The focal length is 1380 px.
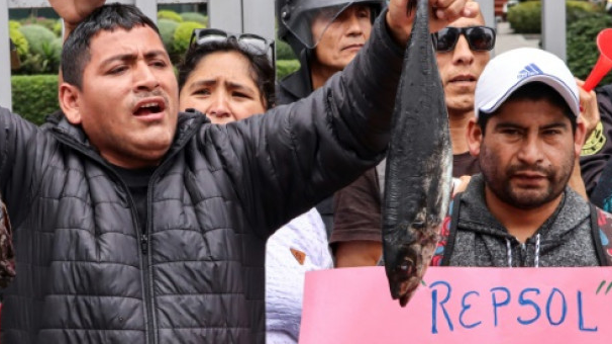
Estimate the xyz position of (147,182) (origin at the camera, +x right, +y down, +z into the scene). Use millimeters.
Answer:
(-357, 24, 3107)

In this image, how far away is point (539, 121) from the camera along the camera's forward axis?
3.34 m

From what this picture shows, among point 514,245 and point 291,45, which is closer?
point 514,245

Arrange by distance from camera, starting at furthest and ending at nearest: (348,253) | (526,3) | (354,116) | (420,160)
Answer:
(526,3), (348,253), (354,116), (420,160)

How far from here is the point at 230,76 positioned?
412 cm

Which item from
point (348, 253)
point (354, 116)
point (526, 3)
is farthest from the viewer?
point (526, 3)

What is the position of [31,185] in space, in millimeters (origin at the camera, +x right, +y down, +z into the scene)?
(-615, 31, 3079)

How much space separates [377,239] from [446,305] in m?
0.59

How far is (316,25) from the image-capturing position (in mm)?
4552

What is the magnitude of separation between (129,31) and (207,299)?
26.3 inches

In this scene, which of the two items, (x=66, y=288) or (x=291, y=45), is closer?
(x=66, y=288)

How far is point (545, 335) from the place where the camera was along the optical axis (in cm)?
320

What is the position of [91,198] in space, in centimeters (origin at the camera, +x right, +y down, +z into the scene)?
(-48, 6, 306)

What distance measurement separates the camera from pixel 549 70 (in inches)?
130

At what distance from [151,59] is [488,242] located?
916 millimetres

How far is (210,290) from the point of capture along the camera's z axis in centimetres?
301

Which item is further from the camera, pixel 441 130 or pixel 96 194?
pixel 96 194

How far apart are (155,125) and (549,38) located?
2.65 m

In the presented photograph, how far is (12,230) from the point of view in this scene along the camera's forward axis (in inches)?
124

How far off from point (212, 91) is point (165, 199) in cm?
109

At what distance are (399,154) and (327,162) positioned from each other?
21.8 inches

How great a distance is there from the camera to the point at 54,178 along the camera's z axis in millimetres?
3066

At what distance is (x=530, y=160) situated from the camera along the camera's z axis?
3296 millimetres
